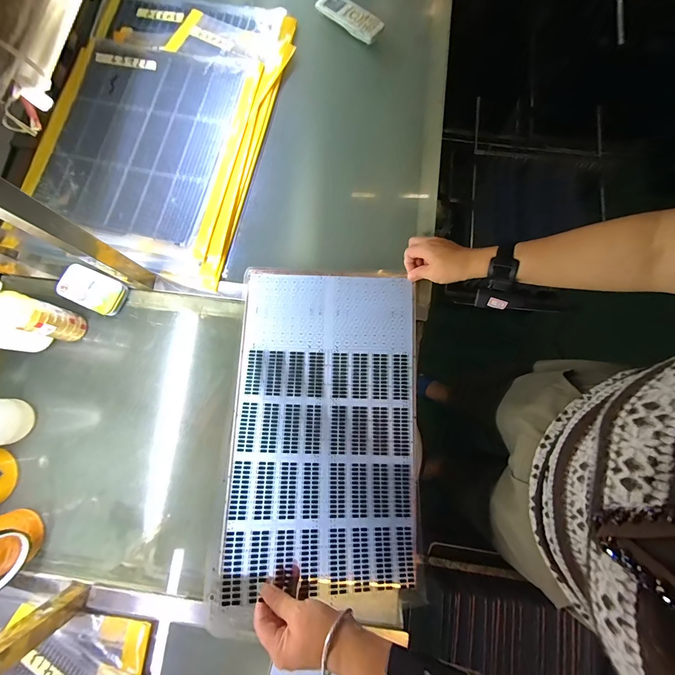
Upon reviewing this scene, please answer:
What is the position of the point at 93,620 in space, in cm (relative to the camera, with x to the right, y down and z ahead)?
(-35.3, 40.8, 45.7)

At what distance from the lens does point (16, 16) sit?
310 mm

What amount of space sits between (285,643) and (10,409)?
1.731 feet

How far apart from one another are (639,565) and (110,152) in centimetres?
87.3

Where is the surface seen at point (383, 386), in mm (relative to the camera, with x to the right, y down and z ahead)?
(75, 81, 523)

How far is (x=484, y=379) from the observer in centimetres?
96.0

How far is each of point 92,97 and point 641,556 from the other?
38.51 inches

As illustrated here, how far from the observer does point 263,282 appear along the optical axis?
557mm

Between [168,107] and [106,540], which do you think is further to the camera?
[168,107]

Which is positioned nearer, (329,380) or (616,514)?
(616,514)

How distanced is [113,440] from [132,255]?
1.050 ft

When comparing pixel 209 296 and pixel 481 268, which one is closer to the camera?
pixel 481 268

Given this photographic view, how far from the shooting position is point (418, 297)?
55.1cm

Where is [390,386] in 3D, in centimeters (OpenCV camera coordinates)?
(8.8, 8.1, 52.2)

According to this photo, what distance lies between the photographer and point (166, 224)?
57.6cm

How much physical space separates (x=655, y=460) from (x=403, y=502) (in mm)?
353

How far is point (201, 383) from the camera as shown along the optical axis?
21.23 inches

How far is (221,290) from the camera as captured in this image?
56.3 centimetres

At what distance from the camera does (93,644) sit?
17.80 inches

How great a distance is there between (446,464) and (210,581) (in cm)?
73.0

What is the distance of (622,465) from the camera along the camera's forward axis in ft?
0.678

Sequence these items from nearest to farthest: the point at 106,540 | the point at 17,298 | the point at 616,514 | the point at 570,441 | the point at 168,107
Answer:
1. the point at 616,514
2. the point at 570,441
3. the point at 17,298
4. the point at 106,540
5. the point at 168,107

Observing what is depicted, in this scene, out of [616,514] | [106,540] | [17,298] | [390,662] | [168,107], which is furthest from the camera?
[168,107]
